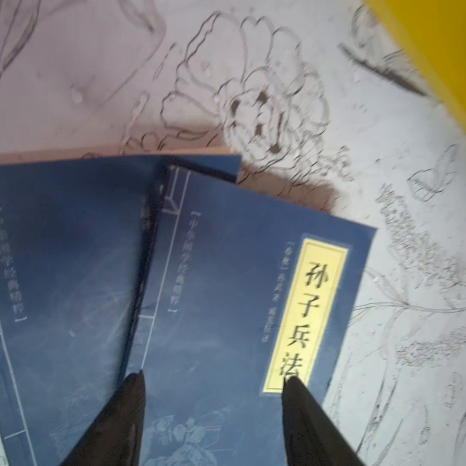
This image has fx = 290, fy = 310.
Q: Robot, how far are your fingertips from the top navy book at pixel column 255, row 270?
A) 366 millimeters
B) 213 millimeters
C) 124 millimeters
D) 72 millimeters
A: D
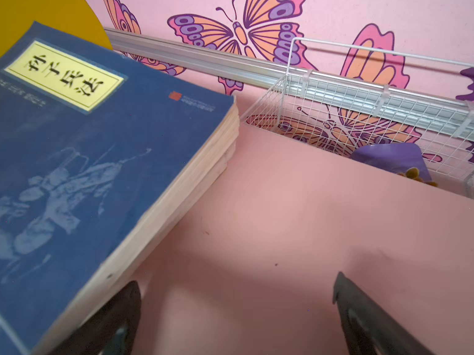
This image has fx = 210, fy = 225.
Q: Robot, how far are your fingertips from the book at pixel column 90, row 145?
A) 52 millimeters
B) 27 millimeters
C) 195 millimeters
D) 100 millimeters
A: D
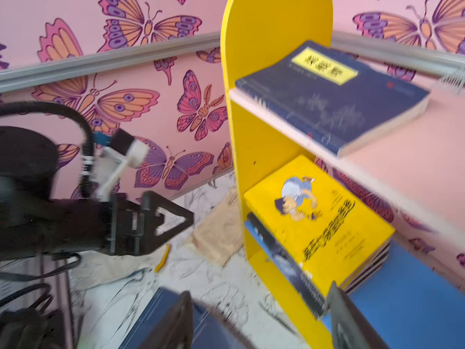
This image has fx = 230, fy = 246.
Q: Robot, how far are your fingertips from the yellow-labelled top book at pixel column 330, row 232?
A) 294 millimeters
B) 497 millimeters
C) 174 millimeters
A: A
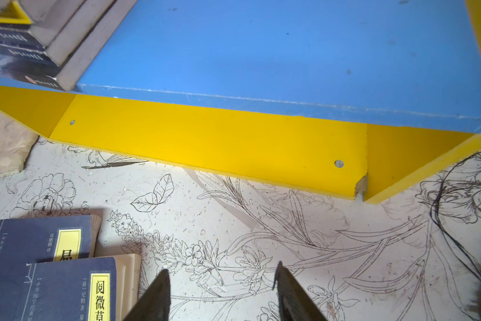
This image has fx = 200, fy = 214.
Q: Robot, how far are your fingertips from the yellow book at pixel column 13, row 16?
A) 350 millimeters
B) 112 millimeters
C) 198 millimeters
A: C
